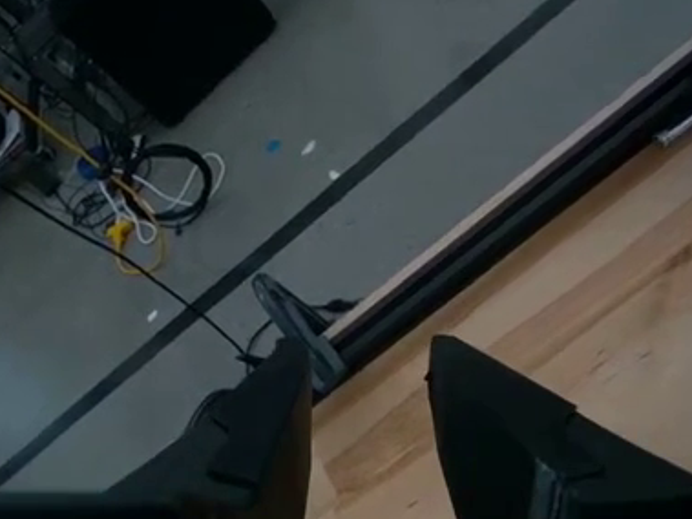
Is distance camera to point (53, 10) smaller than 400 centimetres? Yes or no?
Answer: Yes
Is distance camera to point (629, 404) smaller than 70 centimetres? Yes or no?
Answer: Yes
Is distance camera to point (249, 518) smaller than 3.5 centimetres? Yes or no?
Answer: No
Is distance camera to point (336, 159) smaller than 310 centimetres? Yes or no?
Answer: Yes
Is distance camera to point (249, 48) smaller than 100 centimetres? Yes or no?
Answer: No
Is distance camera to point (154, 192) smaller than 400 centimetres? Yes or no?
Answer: Yes
